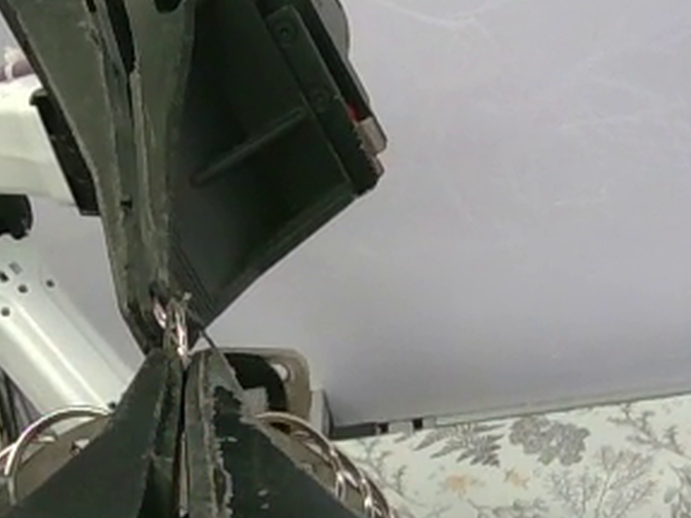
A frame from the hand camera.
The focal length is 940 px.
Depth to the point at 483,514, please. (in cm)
The point at 483,514 has a depth from the camera of 70 centimeters.
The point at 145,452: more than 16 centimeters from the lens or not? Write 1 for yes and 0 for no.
0
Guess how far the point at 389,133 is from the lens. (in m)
In camera coordinates, the point at 389,133 has a depth of 0.76 meters.
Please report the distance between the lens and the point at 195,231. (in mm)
The z-distance from the camera to the point at 195,231 is 192 millimeters.
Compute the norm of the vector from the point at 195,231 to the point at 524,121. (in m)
As the crow flies, the point at 195,231 to the point at 524,121 is 0.60 meters.
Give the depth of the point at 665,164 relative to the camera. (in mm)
Looking through the camera, the point at 665,164 is about 774 millimeters away.
